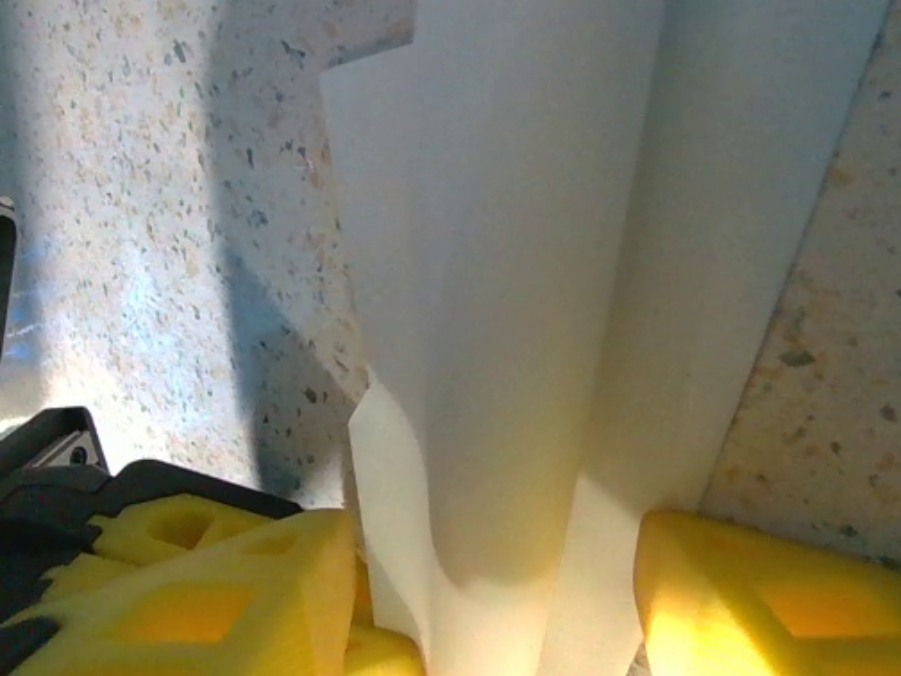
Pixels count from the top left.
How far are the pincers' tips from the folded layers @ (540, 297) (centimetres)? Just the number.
3

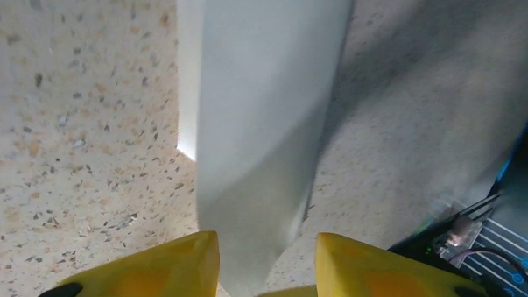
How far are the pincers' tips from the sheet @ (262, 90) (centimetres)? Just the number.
9

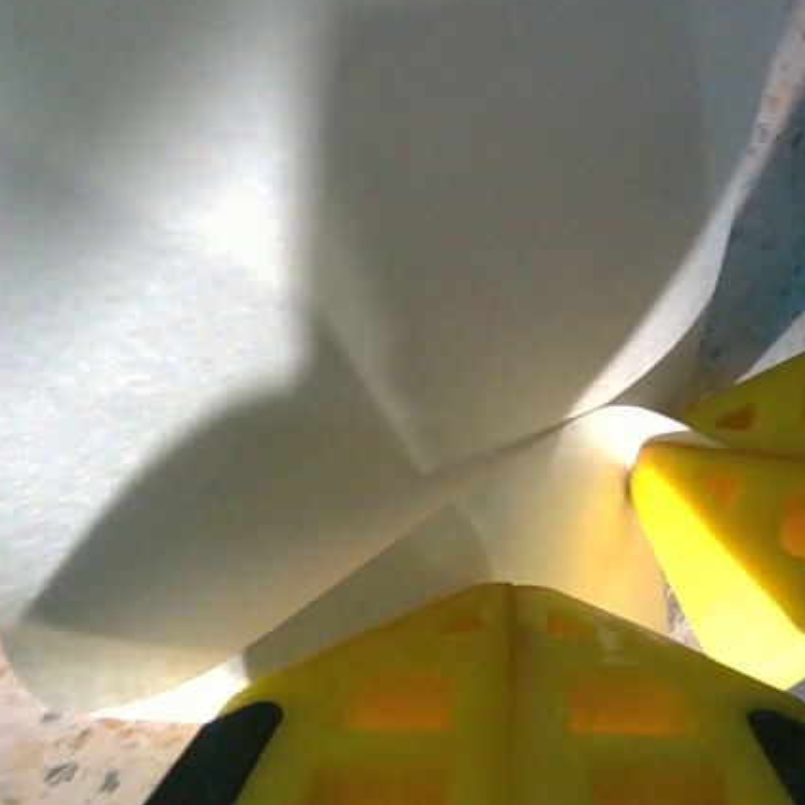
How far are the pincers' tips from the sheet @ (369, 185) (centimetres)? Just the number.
6

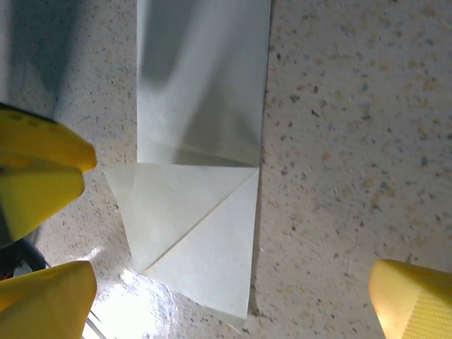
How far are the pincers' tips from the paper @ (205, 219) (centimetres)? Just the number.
8

